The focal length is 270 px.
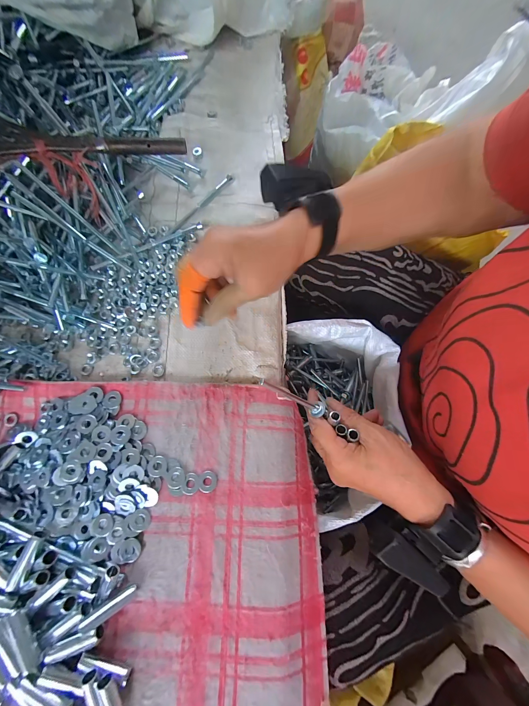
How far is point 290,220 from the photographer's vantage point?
0.25 metres

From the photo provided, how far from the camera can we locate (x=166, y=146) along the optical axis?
325 mm

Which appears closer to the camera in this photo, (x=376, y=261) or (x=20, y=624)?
(x=20, y=624)

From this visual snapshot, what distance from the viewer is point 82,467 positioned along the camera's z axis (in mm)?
248

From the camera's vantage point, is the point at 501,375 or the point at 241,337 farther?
the point at 241,337

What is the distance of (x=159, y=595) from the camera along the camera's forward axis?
23.0 cm

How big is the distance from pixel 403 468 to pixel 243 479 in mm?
150

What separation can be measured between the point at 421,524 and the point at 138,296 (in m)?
0.38

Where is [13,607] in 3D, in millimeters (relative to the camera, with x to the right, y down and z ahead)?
(-206, 210, 213)

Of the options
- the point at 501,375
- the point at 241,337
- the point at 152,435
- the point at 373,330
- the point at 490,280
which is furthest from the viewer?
the point at 373,330

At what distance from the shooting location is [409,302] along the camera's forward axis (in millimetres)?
392

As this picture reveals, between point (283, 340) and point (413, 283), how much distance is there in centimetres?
22.1

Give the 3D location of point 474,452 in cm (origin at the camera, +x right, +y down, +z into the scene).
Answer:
(17.4, 8.4, 21.8)

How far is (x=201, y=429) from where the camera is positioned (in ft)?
0.91

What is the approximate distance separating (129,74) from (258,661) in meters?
0.74

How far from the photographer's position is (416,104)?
22.27 inches

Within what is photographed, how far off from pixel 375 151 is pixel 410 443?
44.7cm

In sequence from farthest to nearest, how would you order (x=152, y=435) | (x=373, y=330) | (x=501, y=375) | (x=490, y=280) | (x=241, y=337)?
(x=373, y=330) → (x=241, y=337) → (x=152, y=435) → (x=490, y=280) → (x=501, y=375)

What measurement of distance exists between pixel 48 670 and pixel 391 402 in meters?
0.41

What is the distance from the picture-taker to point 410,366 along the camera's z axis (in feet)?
1.19

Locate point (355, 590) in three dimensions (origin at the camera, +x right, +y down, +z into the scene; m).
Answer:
(0.095, 0.246, 0.268)

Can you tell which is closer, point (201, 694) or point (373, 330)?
point (201, 694)

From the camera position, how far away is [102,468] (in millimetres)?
251
